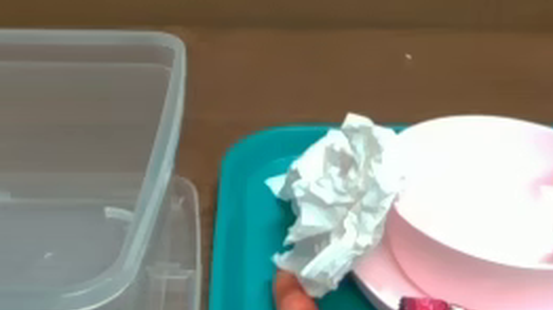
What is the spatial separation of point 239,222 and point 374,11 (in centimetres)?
30.5

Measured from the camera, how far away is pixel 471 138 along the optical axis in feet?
1.249

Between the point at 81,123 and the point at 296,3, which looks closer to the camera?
the point at 81,123

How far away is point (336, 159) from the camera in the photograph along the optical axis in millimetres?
309

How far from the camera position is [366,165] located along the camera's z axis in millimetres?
279

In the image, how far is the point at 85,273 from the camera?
34.1cm

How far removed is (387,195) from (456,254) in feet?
0.131

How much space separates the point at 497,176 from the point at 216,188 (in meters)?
0.159

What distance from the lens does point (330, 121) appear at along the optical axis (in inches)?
18.71

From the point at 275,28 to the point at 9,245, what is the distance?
32.6cm

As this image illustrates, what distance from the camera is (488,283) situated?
28.5 cm

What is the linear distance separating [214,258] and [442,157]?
136 mm

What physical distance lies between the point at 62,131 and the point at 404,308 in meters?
0.209

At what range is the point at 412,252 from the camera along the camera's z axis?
30.3cm

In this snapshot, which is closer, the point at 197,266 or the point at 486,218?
the point at 197,266

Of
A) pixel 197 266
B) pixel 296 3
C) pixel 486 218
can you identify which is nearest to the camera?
pixel 197 266

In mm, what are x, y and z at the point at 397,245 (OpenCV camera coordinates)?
(54, 40, 312)

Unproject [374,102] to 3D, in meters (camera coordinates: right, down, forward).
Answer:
(0.071, -0.039, 0.500)

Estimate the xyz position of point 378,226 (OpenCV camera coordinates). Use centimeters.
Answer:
(4.1, 2.8, 27.9)

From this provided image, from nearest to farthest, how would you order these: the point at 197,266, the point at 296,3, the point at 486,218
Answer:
the point at 197,266
the point at 486,218
the point at 296,3

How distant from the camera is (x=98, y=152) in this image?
1.251ft

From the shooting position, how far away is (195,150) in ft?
1.447

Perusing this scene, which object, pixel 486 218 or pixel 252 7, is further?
pixel 252 7
